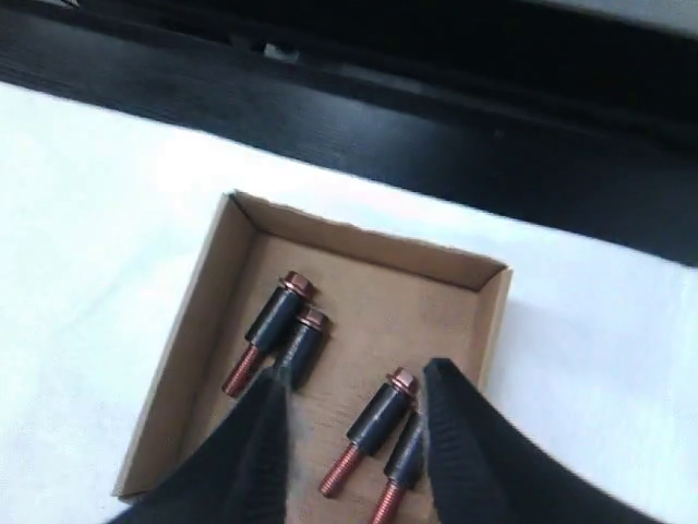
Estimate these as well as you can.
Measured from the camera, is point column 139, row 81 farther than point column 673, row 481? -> Yes
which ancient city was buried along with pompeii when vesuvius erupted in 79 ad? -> herculaneum was buried in the same eruption.
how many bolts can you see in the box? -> four bolts
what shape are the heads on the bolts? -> hexagonal with a flange
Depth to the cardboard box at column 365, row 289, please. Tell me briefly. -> 30.0 centimetres.
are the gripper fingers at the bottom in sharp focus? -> no, they look dark and blurry.
